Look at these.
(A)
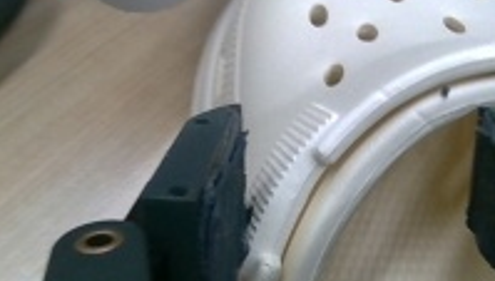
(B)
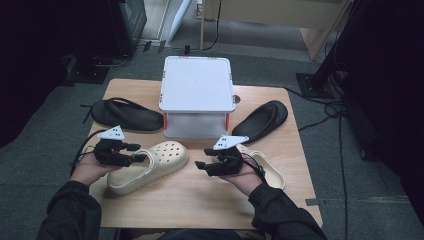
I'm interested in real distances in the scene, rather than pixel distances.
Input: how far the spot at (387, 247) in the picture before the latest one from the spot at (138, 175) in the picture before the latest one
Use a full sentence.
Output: The Euclidean distance from the spot at (387, 247) in the picture before the latest one to the spot at (138, 175) in the picture before the latest one measures 8.7 centimetres.
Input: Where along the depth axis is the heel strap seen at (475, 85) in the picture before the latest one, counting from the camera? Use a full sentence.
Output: The depth of the heel strap seen at (475, 85) in the picture before the latest one is 9.4 centimetres.
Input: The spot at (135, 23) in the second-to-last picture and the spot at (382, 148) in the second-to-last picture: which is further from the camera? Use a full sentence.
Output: Looking at the spot at (135, 23) in the second-to-last picture and the spot at (382, 148) in the second-to-last picture, the one further back is the spot at (135, 23) in the second-to-last picture.
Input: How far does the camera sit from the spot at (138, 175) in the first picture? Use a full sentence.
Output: The depth of the spot at (138, 175) in the first picture is 18.8 centimetres.
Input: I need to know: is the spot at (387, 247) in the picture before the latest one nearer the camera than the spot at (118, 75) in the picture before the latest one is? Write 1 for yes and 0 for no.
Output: 1
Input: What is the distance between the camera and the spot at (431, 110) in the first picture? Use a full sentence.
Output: The spot at (431, 110) in the first picture is at a depth of 9.2 centimetres.
